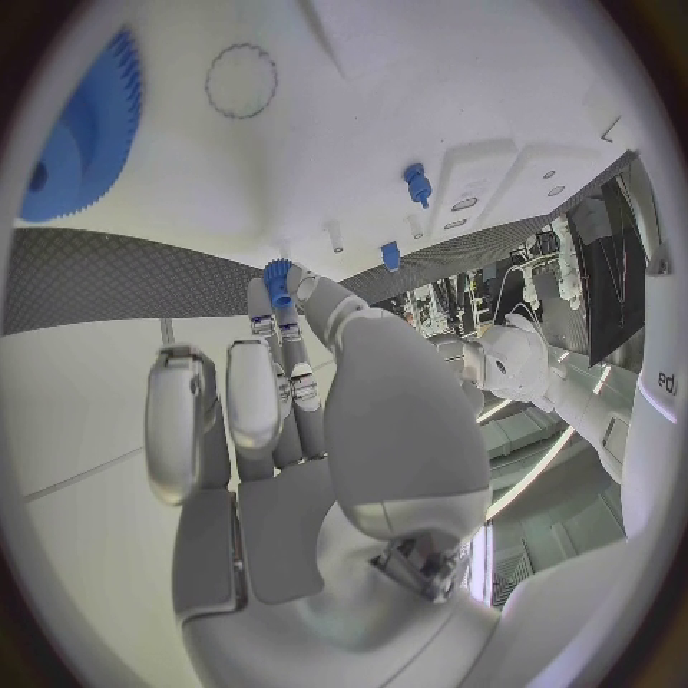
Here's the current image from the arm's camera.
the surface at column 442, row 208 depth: 13.8 centimetres
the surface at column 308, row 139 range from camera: 6.7 centimetres
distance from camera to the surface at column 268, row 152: 6.6 centimetres
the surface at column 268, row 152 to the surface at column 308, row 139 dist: 1.8 centimetres
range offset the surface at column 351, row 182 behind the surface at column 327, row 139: 3.3 centimetres
